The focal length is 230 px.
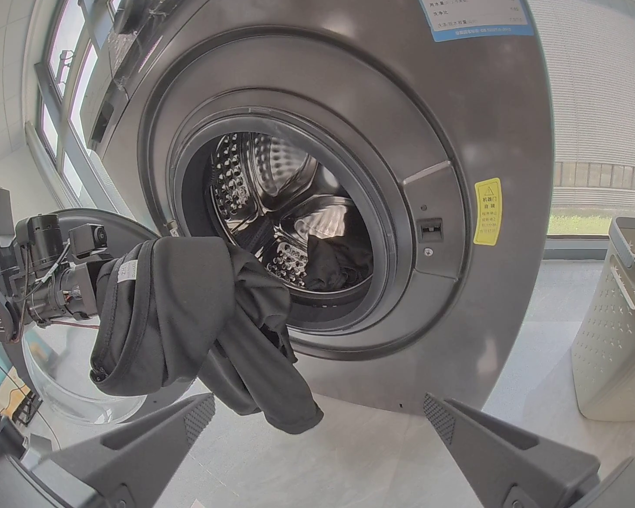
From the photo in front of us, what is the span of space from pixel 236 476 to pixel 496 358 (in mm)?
638

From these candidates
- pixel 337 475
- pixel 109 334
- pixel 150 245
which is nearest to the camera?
pixel 109 334

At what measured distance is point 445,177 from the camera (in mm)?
150

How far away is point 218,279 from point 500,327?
28.9 centimetres

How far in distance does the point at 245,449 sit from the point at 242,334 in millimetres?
499

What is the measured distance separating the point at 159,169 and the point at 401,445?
2.191 ft

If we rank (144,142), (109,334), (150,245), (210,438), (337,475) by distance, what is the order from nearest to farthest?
(109,334)
(150,245)
(144,142)
(337,475)
(210,438)

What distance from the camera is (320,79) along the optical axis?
145mm

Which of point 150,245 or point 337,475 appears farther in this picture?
point 337,475

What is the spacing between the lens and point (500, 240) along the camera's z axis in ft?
0.494

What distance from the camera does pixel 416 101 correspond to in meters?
0.128

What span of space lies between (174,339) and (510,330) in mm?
339

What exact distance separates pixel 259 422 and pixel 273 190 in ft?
2.103

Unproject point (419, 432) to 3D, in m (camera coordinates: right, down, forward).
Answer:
(0.226, 0.381, 0.374)

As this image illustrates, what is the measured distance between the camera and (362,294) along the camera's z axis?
12.86 inches

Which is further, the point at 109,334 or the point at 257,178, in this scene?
the point at 257,178

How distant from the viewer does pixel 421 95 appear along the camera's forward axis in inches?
4.90

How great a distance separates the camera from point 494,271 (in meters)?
0.167

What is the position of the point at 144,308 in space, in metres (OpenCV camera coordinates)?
(-0.153, 0.044, 0.165)

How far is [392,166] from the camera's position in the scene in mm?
166

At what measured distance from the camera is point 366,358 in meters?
0.331

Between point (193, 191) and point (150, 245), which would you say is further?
point (193, 191)

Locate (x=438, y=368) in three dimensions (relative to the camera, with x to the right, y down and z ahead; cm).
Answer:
(17.4, 15.8, 27.3)
